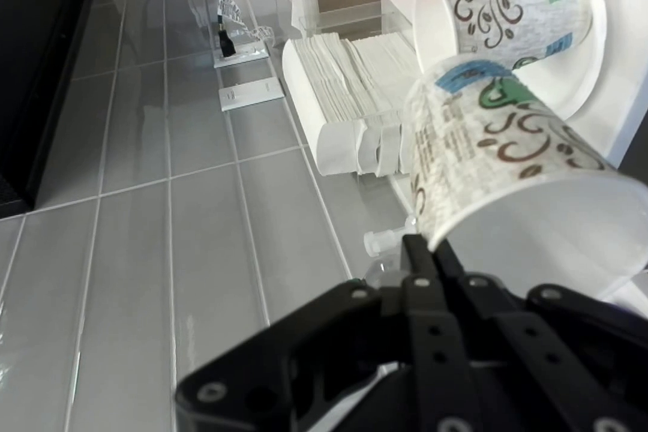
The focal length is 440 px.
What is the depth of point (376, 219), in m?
0.559
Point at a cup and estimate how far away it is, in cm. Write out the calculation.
Position in the image: (545, 219)
Edge pixels: (405, 105), (619, 286)
Apparent span = √((619 - 405)² + (286 - 105)²) = 280 px
Real span ≈ 12.7 cm
Depth = focal length × real span / apparent span = 440 × 12.7 / 280 = 20.0 cm
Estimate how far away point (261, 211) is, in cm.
58.3
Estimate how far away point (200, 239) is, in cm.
55.6
